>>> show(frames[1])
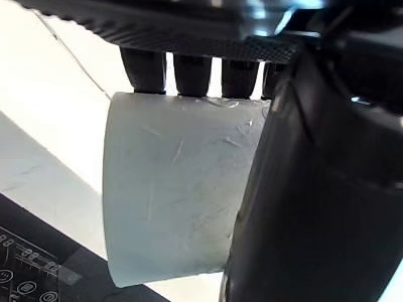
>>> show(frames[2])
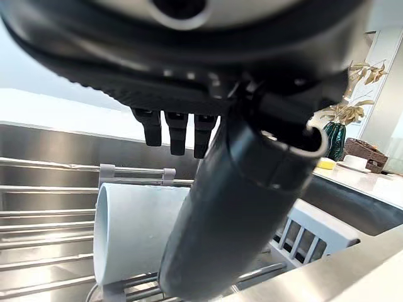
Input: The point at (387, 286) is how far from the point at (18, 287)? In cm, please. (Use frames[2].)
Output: ~28.8 cm
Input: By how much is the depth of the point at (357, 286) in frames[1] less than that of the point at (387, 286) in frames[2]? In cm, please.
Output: 8.4 cm
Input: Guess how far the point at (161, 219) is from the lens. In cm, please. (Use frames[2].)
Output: ~15.5 cm
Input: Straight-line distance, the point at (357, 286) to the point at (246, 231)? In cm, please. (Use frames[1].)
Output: ~2.5 cm
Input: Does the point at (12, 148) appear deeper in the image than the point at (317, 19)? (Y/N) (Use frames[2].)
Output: Y
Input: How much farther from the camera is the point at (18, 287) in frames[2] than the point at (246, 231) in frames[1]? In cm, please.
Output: 7.6 cm
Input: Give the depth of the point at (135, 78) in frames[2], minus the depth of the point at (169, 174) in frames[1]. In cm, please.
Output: -5.1 cm
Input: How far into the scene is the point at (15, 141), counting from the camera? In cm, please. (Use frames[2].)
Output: ~28.5 cm
